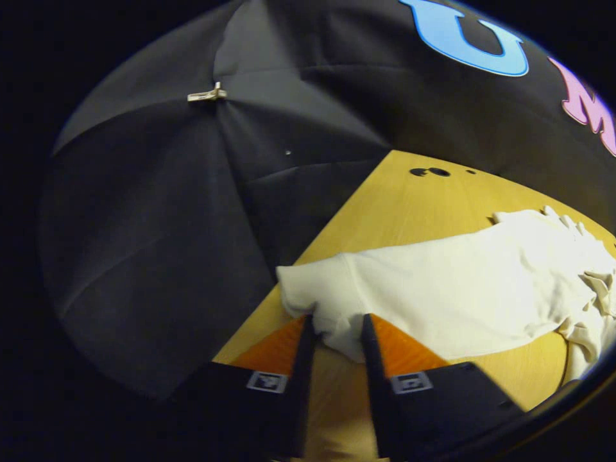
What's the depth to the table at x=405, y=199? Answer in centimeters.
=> It's about 28.2 centimeters away.
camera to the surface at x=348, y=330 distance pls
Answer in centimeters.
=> Approximately 12.0 centimeters.
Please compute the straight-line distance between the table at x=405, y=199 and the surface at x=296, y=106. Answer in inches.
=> Close to 15.0 inches.
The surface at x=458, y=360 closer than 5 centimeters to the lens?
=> nope
